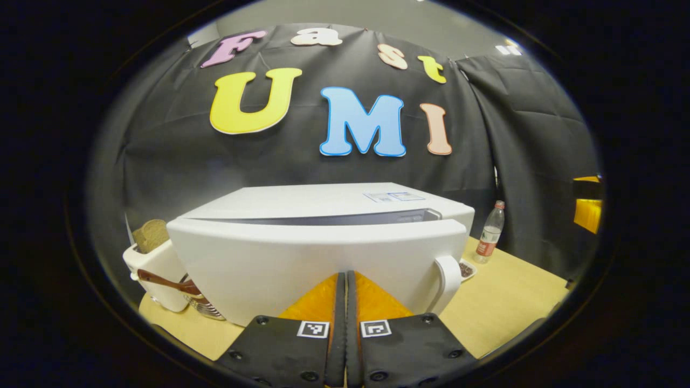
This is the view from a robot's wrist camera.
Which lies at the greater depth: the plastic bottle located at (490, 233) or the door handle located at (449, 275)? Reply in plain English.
For the plastic bottle located at (490, 233) versus the door handle located at (449, 275), the deeper object is the plastic bottle.
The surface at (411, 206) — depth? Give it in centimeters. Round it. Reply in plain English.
The depth of the surface at (411, 206) is 22 centimeters.
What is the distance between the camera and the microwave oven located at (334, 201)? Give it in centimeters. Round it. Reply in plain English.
Measured from the camera, the microwave oven located at (334, 201) is 25 centimeters away.
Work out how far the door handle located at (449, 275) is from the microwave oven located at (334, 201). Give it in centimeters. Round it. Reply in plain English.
From the door handle located at (449, 275) to the microwave oven located at (334, 201) it is 18 centimeters.
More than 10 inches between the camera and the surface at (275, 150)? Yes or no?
yes
